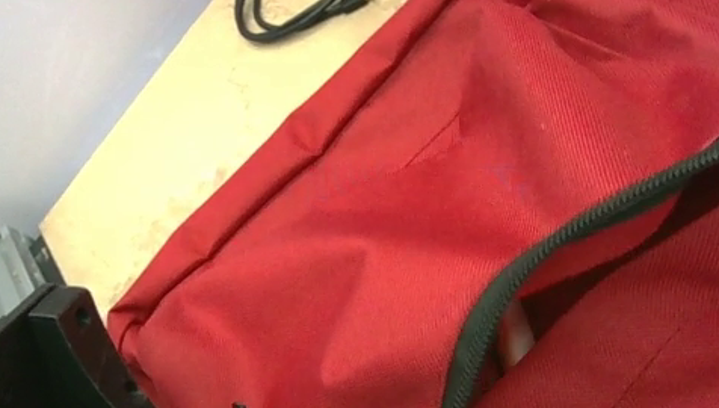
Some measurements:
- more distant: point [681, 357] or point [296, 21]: Point [296, 21]
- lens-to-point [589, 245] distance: 21.1cm
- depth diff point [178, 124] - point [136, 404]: 34.7cm
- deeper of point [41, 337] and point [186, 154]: Point [186, 154]
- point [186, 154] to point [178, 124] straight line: 4.1cm
